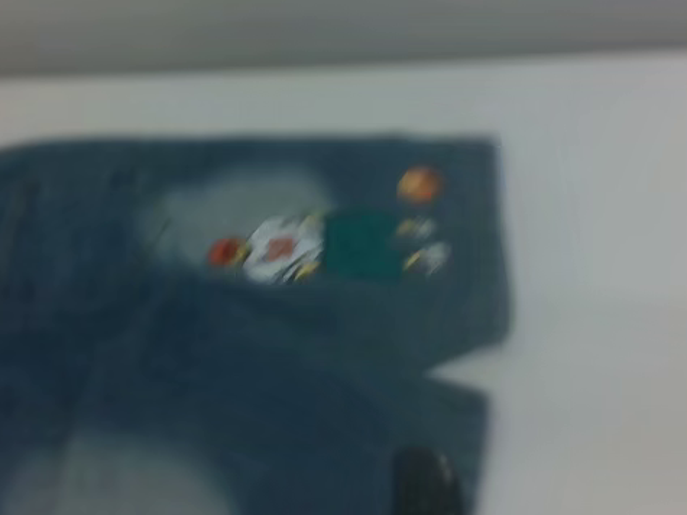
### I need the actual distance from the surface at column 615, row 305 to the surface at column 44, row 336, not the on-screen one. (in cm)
about 39.0 centimetres

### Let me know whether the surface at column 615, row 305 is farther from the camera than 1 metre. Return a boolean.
false

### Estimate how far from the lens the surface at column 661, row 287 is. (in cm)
about 57.1 centimetres

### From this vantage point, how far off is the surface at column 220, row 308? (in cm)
about 60.2 centimetres

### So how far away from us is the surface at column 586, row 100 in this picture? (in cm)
about 68.5 centimetres

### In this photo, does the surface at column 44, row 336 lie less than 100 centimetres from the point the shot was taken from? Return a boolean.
true

